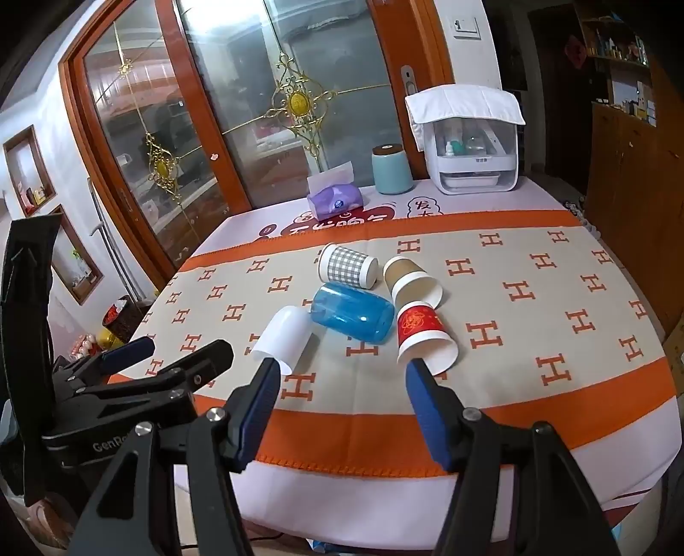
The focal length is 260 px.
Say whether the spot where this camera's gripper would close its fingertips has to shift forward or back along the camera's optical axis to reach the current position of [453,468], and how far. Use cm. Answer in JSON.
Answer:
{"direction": "back", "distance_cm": 6.5}

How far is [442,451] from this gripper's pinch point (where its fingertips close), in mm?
68

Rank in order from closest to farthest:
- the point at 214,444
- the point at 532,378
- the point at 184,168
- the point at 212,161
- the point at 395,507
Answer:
the point at 214,444 → the point at 395,507 → the point at 532,378 → the point at 212,161 → the point at 184,168

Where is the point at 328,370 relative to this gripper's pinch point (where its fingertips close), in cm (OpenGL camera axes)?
(-2.1, -6.7, -21.7)

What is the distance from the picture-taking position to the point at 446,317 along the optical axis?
0.359 m

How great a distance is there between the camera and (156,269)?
1.225 meters

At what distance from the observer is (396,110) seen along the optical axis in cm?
64.2

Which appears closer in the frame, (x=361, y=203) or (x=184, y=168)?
(x=361, y=203)

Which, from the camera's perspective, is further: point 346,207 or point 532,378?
point 346,207

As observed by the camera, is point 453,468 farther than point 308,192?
No

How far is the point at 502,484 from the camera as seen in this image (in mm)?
179

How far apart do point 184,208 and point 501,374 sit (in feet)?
6.203

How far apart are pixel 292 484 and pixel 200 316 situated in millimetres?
408

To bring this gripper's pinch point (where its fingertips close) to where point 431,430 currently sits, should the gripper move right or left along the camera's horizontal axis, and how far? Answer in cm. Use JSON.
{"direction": "right", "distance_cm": 3.2}

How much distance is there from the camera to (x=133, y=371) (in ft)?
1.414

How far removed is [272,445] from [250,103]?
0.935 meters

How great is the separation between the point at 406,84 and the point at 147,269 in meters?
1.532

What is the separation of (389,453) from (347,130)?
2.791 ft

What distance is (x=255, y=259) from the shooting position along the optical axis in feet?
2.035

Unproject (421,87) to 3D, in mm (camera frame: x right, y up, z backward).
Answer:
(232, 613, -568)

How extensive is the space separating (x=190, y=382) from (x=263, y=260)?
0.526 meters

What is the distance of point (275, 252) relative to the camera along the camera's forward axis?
2.031ft

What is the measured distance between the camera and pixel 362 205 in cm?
69.6

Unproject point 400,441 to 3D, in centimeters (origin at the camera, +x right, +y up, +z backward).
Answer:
(6.3, -16.2, -25.2)

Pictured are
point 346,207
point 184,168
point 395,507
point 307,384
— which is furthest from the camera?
point 184,168

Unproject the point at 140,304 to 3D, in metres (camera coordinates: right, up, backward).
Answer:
(-1.286, -0.063, -1.292)

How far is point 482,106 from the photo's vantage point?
43.8 cm
